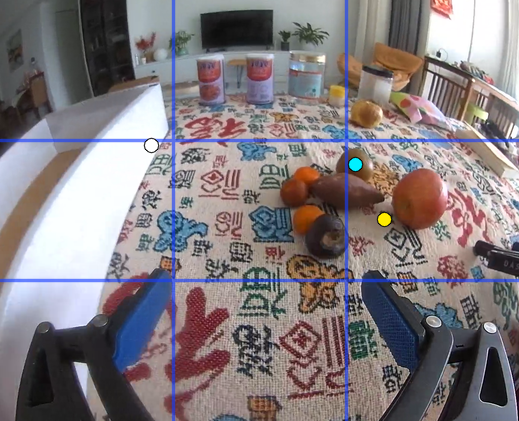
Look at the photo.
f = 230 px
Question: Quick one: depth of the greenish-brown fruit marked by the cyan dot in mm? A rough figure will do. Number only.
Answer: 261

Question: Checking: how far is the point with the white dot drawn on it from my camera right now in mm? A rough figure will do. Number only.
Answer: 335

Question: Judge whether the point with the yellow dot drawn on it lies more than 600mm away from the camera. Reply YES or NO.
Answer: NO

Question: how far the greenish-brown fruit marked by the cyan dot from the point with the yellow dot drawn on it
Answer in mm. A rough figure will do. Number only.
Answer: 76

